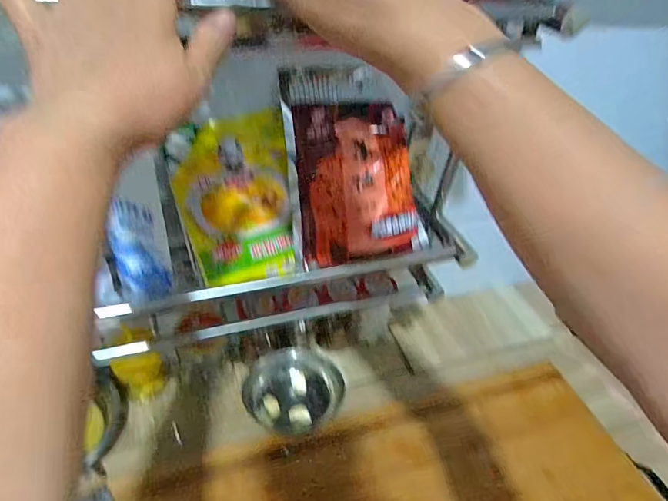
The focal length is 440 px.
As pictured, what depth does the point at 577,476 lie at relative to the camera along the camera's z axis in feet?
1.873

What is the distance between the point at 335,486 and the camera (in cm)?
54.1

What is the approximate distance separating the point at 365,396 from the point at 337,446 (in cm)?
8.3

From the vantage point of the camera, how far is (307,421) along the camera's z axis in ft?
1.961

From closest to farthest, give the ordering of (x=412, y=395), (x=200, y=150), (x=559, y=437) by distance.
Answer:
(x=200, y=150)
(x=559, y=437)
(x=412, y=395)

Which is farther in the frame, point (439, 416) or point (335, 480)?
point (439, 416)

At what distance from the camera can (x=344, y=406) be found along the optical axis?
0.607 m

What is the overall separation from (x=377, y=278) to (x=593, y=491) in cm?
39.2

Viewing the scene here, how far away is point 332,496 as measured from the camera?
0.534 m

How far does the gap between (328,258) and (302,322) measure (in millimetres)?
193

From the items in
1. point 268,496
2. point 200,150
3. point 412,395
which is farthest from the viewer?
point 412,395

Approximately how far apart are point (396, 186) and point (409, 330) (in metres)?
0.343

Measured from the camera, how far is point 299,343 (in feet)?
2.163

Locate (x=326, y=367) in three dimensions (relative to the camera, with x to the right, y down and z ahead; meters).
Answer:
(-0.011, 0.171, 0.638)

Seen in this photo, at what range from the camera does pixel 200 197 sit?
0.457 metres

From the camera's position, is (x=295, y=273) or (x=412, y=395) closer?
(x=295, y=273)

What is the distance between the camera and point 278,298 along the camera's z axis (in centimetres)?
62.5

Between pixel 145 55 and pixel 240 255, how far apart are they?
27.2 centimetres

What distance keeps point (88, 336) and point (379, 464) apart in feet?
1.597

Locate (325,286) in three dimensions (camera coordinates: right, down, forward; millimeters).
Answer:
(-13, 54, 648)

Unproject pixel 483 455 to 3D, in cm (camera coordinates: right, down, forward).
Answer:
(19.7, 27.0, 57.8)

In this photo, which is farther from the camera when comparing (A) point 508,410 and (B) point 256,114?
(A) point 508,410

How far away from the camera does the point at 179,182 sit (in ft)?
1.460
